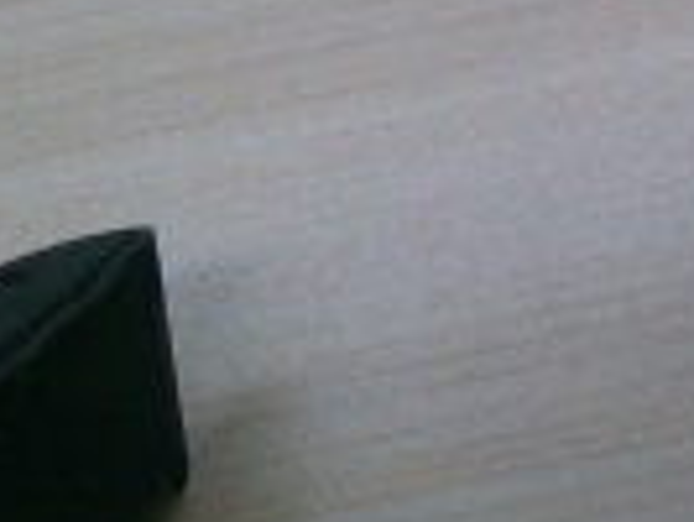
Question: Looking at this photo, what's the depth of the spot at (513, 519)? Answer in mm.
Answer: roughly 98mm

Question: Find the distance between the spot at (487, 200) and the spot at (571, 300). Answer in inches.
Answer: roughly 0.5in

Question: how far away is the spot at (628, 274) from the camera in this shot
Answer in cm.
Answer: roughly 10.4cm

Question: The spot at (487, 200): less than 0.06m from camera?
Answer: no

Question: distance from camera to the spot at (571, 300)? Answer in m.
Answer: roughly 0.105m

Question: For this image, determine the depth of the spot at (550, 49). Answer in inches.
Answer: roughly 4.6in

